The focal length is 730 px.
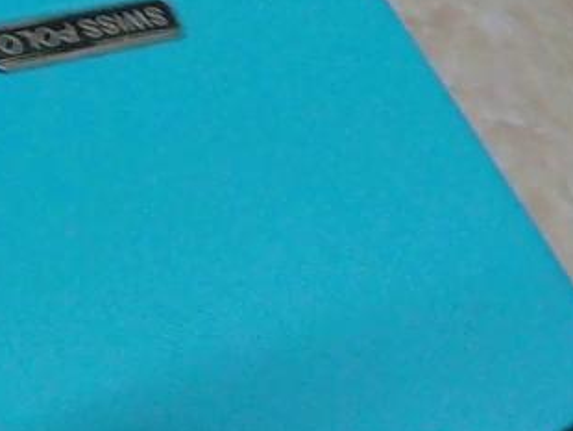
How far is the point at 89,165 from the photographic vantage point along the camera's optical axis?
177 mm

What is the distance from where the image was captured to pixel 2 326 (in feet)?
0.50

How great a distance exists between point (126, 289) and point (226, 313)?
0.02 m

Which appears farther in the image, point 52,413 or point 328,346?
point 328,346

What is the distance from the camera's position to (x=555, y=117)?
55.2 cm

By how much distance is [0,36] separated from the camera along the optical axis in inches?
7.42

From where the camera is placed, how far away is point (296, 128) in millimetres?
201

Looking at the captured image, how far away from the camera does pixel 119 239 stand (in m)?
0.17

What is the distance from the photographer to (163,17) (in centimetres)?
20.8

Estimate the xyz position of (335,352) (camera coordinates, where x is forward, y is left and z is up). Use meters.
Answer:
(0.171, -0.011, -0.032)

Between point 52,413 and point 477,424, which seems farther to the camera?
point 477,424

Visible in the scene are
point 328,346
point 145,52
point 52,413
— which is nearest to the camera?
point 52,413

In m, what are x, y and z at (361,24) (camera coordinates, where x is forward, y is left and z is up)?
(0.230, -0.023, 0.058)

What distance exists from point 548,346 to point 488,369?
0.02 metres

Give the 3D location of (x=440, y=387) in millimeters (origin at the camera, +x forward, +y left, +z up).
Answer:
(175, -37, -41)

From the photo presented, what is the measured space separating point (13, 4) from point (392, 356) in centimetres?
13.6

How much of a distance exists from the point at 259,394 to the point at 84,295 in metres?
0.04

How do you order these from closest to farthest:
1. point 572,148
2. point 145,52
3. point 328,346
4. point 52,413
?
point 52,413, point 328,346, point 145,52, point 572,148

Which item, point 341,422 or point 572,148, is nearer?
point 341,422

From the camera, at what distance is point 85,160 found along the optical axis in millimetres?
178

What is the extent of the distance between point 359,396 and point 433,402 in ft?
0.06

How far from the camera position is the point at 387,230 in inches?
7.60

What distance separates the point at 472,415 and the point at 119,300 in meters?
0.09
